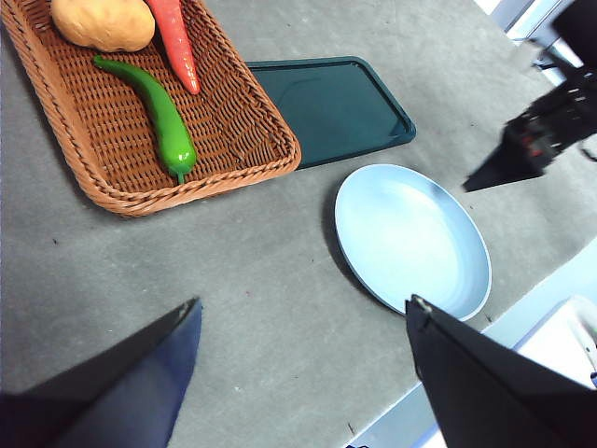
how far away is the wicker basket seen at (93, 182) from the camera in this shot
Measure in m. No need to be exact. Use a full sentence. The wicker basket seen at (93, 182) has a depth from the camera of 0.30 m.
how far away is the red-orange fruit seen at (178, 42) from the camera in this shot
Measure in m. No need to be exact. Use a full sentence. The red-orange fruit seen at (178, 42) has a depth from the camera of 0.44 m.
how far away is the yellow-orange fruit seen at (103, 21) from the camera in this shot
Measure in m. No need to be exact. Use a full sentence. The yellow-orange fruit seen at (103, 21) has a depth from the camera of 0.40 m.
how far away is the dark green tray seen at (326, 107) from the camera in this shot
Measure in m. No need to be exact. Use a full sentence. The dark green tray seen at (326, 107) has a depth from the camera of 0.55 m.
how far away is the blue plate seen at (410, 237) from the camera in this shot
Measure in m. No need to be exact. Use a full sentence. The blue plate seen at (410, 237) has a depth from the camera of 0.49 m.
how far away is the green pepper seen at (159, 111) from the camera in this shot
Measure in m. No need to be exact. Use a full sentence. The green pepper seen at (159, 111) has a depth from the camera of 0.39 m.
